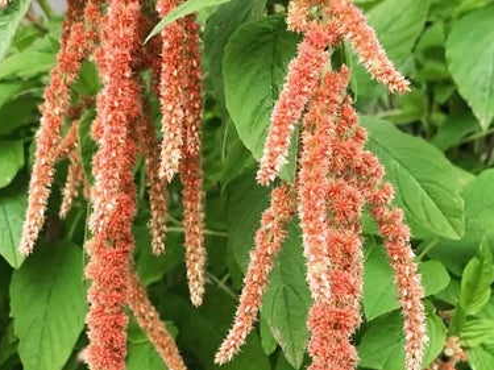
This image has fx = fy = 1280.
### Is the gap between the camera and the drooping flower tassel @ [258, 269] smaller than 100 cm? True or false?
true

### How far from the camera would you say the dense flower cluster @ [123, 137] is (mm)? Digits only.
596

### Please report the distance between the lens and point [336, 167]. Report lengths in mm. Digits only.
571

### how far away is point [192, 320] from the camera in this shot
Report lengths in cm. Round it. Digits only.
87

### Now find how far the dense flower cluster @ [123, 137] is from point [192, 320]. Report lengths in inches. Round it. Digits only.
12

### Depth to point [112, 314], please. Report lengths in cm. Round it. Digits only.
61

